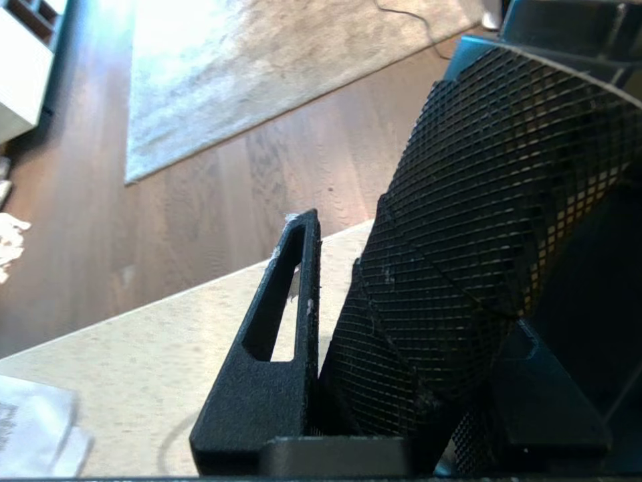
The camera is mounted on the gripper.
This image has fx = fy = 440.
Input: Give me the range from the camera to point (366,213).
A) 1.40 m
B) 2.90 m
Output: A)
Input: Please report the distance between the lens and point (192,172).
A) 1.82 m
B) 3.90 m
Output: A)
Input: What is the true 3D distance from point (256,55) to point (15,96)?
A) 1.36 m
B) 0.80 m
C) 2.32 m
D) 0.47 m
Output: A)
